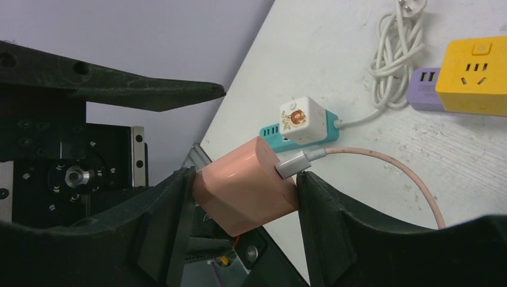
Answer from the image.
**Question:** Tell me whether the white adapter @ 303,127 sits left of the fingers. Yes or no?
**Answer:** No

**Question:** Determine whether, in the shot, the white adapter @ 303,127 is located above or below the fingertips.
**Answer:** Above

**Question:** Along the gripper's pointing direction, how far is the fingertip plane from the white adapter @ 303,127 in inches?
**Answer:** 7.2

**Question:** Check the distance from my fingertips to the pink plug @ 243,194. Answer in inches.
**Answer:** 0.9

